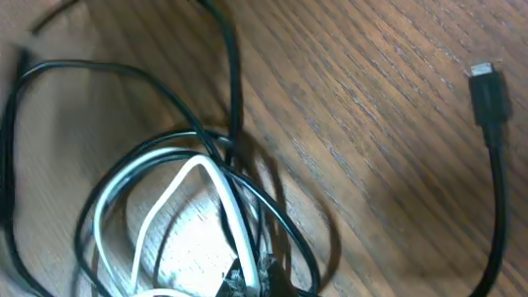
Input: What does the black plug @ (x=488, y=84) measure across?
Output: Close to 0.6 inches.
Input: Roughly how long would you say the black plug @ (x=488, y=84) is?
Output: Estimated 1.5 inches.
